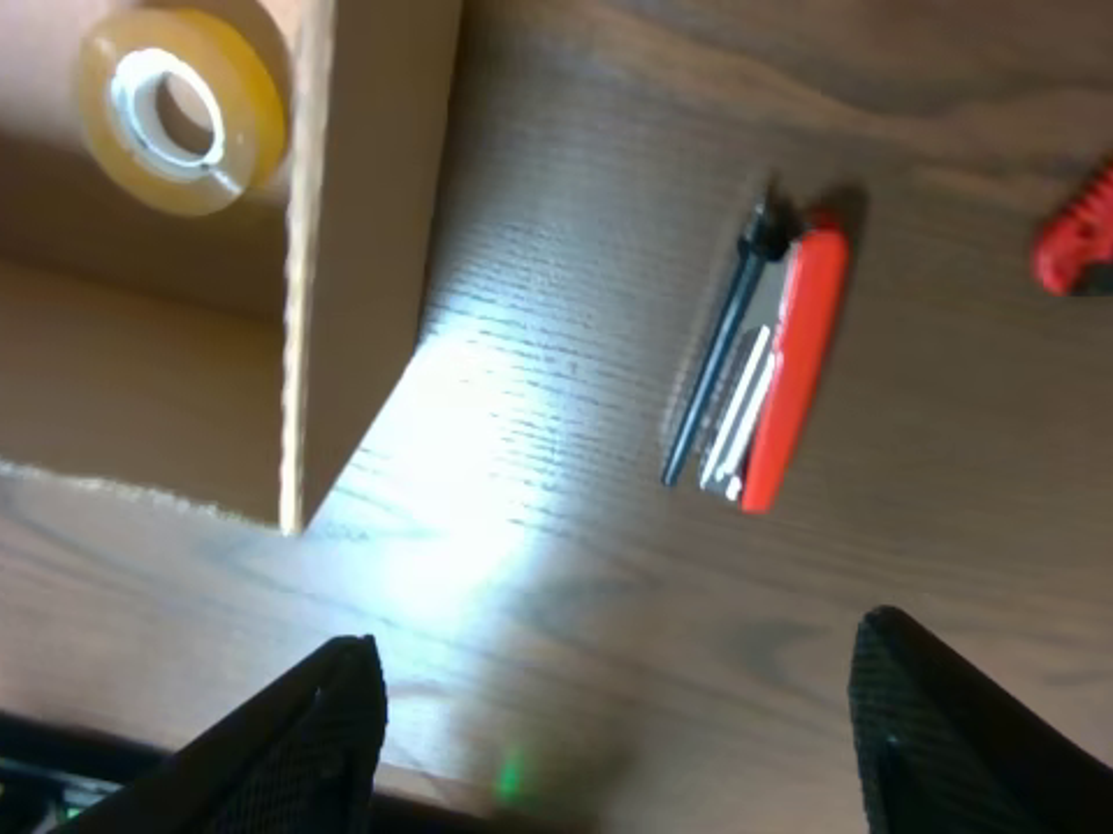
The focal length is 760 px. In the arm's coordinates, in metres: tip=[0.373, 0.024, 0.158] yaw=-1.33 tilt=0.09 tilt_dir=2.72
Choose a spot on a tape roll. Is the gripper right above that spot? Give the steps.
Tape roll: at (151, 45)
Where the gripper would land: (623, 270)
Error right in the picture ≈ -0.133 m
Error up in the picture ≈ 0.067 m
Picture right, in the arm's axes = (cos(yaw), sin(yaw)) = (cos(-1.33), sin(-1.33)) = (0.238, -0.971)
Picture up, in the arm's axes = (-sin(yaw), cos(yaw)) = (0.971, 0.238)
Move = error right * picture right + error up * picture up = -0.133 * (0.238, -0.971) + 0.067 * (0.971, 0.238) = (0.033, 0.145) m
New position = tip + move = (0.373, 0.024) + (0.033, 0.145) = (0.406, 0.169) m
Distance to move = sqrt(0.033^2 + 0.145^2) = 0.149 m
Lined up (within 0.02 m)? 0.149 >= 0.02, so no
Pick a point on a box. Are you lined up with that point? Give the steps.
Box: at (112, 346)
Where the gripper would land: (623, 270)
Error right in the picture ≈ -0.156 m
Error up in the picture ≈ -0.016 m
Picture right, in the arm's axes = (cos(yaw), sin(yaw)) = (cos(-1.33), sin(-1.33)) = (0.238, -0.971)
Picture up, in the arm's axes = (-sin(yaw), cos(yaw)) = (0.971, 0.238)
Move = error right * picture right + error up * picture up = -0.156 * (0.238, -0.971) + (-0.016) * (0.971, 0.238) = (-0.053, 0.148) m
New position = tip + move = (0.373, 0.024) + (-0.053, 0.148) = (0.320, 0.172) m
Distance to move = sqrt((-0.053)^2 + 0.148^2) = 0.157 m
Lined up (within 0.02 m)? 0.157 >= 0.02, so no
